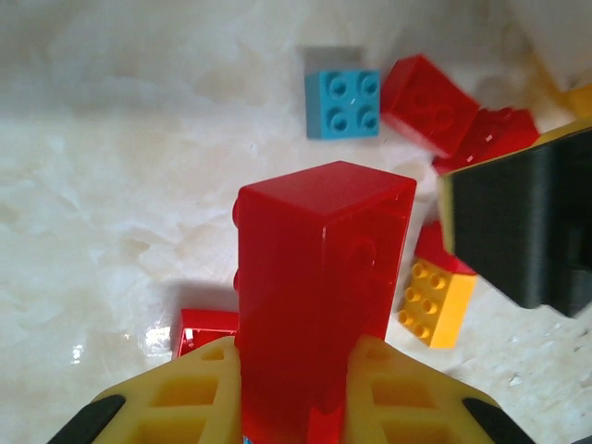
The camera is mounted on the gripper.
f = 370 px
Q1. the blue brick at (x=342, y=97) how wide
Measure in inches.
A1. 1.4

